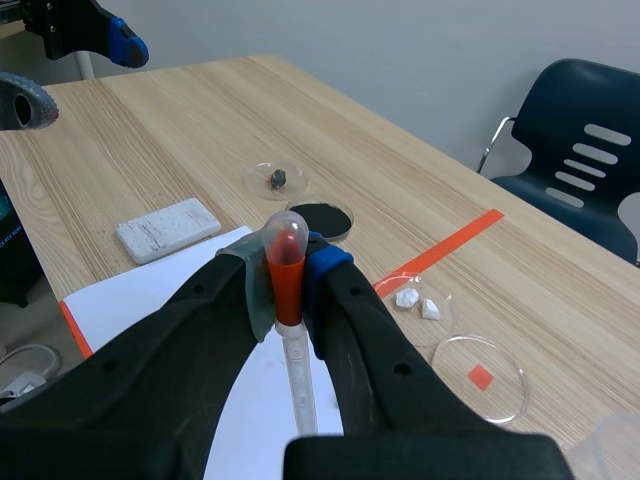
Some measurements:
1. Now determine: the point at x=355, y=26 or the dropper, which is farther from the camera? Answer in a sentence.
Out of the point at x=355, y=26 and the dropper, the one further from the camera is the point at x=355, y=26.
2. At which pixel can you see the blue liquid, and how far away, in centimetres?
This photo doesn't show any blue liquid.
